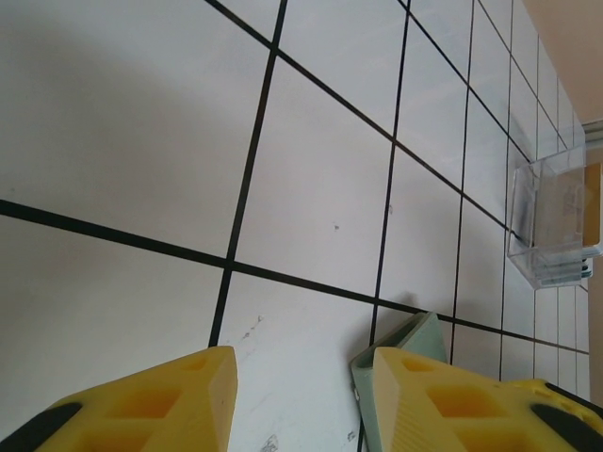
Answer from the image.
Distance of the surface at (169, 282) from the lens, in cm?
12.9 cm
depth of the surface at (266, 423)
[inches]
6.1 in
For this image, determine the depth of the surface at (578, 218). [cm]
33.9 cm
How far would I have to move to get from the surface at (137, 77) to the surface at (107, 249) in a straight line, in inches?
2.3 in
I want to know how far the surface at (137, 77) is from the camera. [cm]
12.6 cm
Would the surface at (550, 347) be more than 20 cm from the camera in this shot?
yes
